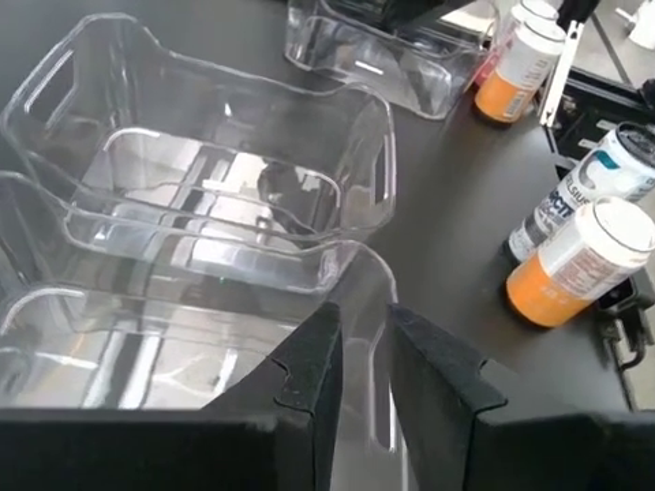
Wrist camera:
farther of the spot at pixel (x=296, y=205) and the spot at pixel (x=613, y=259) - The spot at pixel (x=296, y=205).
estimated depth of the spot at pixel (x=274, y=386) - 2.5in.
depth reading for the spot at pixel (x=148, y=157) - 16.1in.
